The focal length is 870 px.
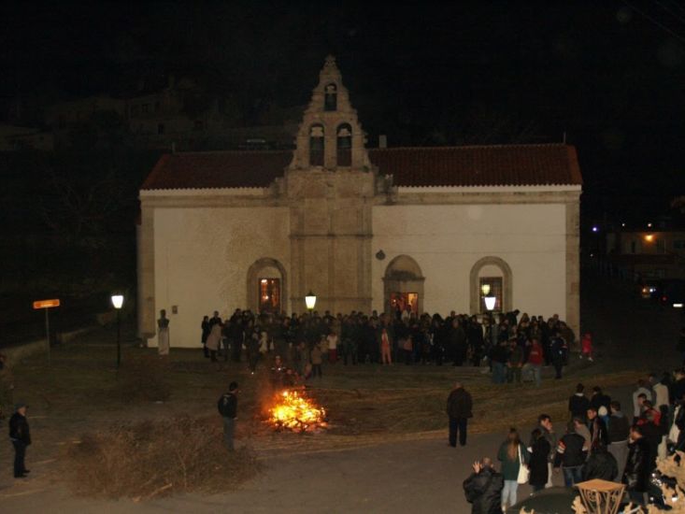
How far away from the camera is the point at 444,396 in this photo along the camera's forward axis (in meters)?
19.7

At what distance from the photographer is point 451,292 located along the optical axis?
1126 inches

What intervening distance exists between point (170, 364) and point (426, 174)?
35.2ft

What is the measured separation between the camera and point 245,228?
29734 mm

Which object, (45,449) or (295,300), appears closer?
(45,449)

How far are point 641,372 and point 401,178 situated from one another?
11366 mm

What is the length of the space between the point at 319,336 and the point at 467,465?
1112 centimetres

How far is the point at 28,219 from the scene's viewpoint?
5184 centimetres

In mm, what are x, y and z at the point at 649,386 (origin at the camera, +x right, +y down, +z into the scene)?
(5543, 2333, 15703)

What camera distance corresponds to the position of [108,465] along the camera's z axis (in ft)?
43.0

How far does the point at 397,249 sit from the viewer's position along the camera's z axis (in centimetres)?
2892

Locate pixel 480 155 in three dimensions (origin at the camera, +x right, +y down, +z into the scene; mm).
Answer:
(4806, -3523, 30266)

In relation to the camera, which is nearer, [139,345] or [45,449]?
[45,449]

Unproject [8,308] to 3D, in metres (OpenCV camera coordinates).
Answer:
(-14.34, 2.23, 37.44)

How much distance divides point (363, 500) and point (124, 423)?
6.75m

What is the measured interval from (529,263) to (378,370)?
679 centimetres

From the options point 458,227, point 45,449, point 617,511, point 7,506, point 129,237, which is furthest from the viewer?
point 129,237

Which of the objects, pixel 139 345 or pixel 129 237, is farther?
pixel 129 237

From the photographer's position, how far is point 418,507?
12.6 metres

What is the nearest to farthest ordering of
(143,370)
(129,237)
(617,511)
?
1. (617,511)
2. (143,370)
3. (129,237)

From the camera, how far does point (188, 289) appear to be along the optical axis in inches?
1177

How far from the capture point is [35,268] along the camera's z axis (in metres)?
43.6

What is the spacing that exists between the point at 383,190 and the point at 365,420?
12.1 meters
